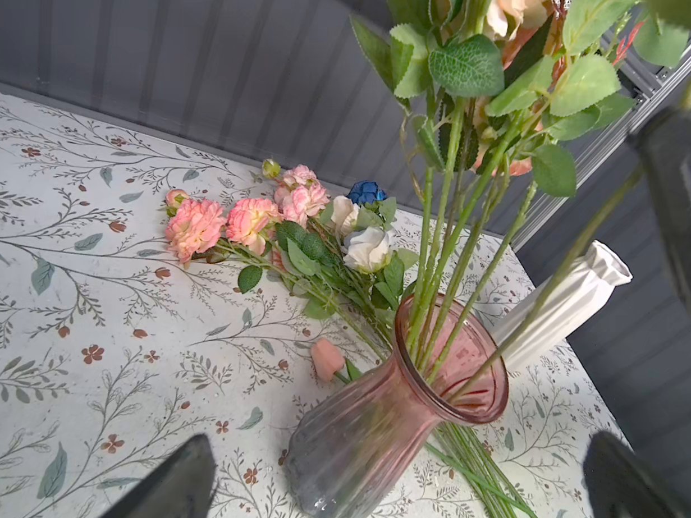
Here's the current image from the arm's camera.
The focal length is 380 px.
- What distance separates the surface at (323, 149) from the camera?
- About 71.0 cm.
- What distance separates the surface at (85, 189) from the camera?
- About 48.5 cm.
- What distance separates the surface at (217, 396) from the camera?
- About 40.1 cm.
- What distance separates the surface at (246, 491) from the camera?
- About 36.0 cm.
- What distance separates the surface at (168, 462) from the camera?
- About 8.9 cm.
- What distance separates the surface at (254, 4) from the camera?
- About 52.5 cm.
